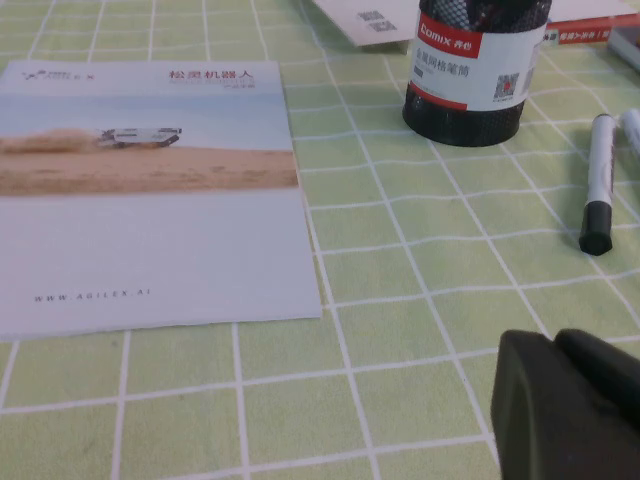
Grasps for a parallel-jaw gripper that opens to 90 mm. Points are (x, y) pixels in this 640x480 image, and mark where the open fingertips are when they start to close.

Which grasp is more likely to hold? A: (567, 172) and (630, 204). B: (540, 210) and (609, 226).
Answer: A

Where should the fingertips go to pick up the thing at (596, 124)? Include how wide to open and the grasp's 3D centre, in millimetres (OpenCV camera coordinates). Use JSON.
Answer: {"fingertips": [[566, 174], [629, 188]], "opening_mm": 36, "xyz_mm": [174, -42, 376]}

